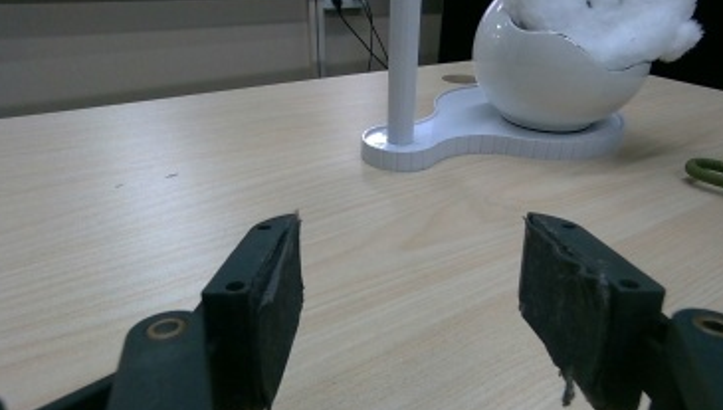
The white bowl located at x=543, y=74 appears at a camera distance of 29.8 cm.
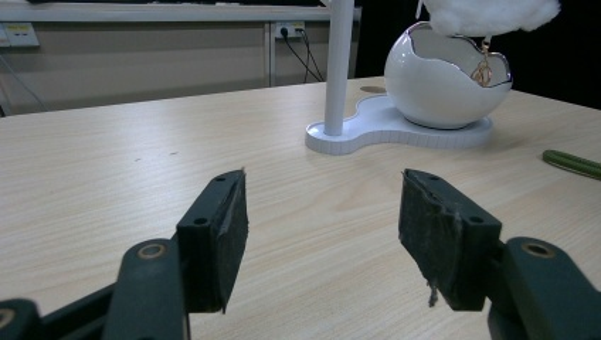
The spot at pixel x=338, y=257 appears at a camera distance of 18.6 cm.
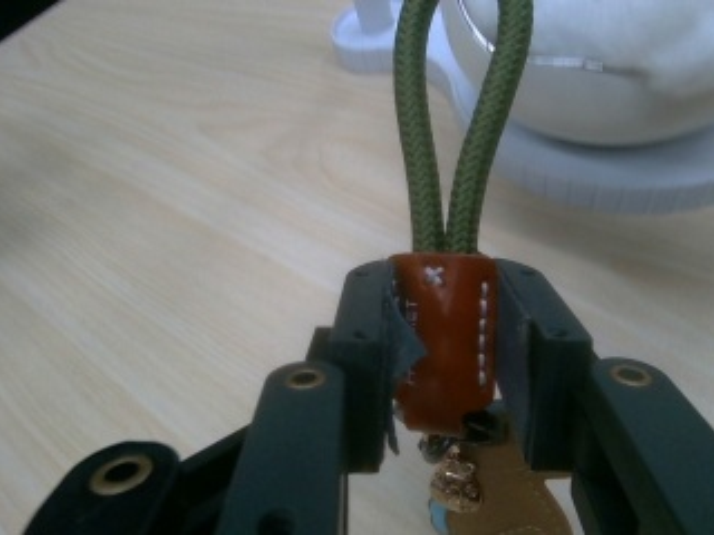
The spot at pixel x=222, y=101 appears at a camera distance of 30.8 cm.
